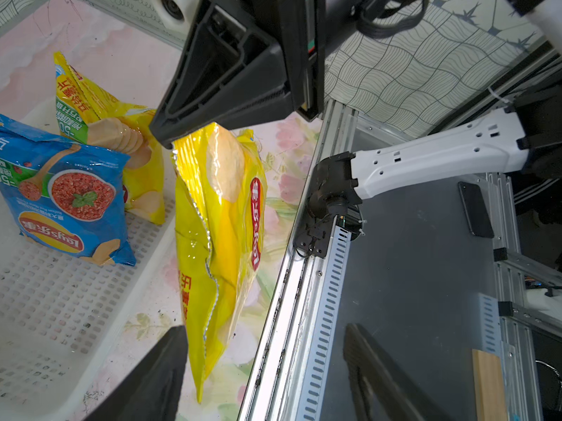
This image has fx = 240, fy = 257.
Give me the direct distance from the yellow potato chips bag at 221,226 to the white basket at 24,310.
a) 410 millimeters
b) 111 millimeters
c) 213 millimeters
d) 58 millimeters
a)
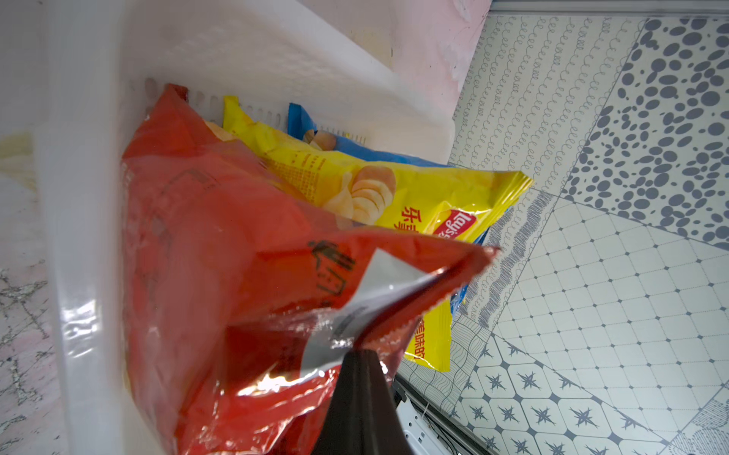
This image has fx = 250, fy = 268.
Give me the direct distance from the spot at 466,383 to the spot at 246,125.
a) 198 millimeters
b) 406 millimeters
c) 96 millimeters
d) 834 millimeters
d)
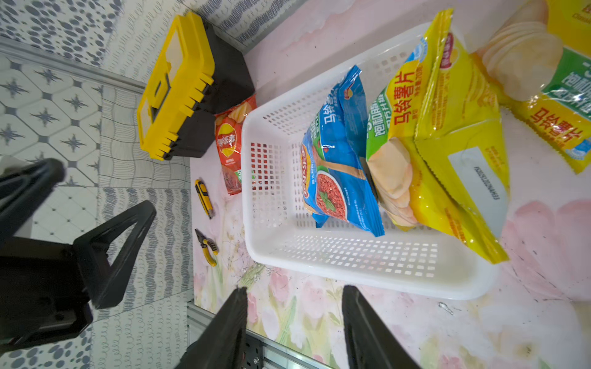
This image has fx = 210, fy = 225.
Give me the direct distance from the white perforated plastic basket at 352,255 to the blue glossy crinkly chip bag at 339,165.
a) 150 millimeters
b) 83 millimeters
a)
